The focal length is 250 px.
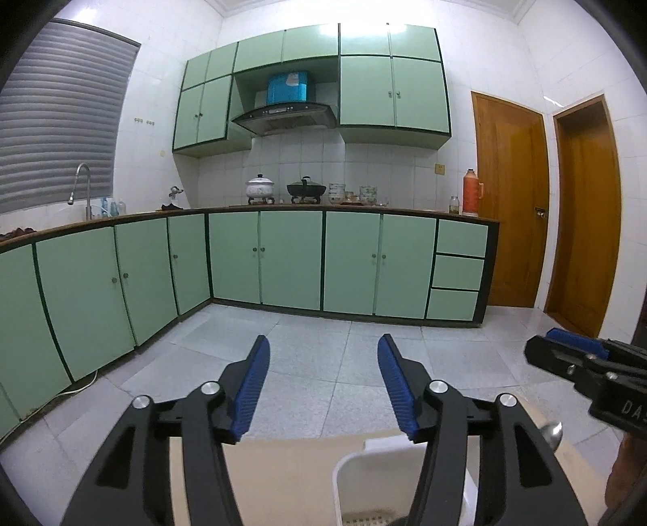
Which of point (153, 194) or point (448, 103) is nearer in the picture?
point (448, 103)

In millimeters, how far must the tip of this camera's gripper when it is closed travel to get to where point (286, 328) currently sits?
1550

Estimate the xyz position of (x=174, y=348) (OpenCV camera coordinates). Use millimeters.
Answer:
(-897, 444, 1248)

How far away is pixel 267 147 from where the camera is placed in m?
2.087

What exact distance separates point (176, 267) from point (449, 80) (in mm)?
2811

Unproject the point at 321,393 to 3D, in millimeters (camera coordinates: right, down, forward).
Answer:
(-8, 531, 1028)

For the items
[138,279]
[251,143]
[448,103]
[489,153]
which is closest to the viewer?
[138,279]

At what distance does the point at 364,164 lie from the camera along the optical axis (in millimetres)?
1960

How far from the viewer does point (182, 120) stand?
171.2 cm

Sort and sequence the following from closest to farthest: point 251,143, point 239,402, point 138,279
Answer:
point 239,402 → point 138,279 → point 251,143

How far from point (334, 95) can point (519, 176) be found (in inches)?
74.27

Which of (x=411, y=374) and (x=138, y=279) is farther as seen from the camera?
(x=138, y=279)

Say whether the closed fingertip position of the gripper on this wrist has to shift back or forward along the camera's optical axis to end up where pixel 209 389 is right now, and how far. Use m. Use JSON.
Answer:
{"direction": "back", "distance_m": 0.061}

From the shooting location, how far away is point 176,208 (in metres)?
1.526

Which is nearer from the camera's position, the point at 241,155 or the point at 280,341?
the point at 280,341

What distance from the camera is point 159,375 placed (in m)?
0.996

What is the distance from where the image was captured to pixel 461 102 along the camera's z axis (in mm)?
1588

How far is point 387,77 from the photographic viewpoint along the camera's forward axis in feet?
4.320

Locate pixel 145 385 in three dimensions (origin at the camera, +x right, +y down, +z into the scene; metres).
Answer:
(-0.874, 0.543, 0.891)

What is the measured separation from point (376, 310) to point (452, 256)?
64.8 centimetres

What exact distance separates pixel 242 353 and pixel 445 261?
1.390m

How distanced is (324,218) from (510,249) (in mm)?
1786

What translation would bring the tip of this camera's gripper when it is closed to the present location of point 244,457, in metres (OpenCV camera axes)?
(-0.092, 0.177, 0.089)

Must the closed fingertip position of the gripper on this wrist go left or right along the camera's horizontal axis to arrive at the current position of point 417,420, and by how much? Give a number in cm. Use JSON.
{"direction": "right", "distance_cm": 3.1}

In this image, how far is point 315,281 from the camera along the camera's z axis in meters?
1.738

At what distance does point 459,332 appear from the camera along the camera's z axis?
60.69 inches

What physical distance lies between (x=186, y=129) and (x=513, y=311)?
352.3cm
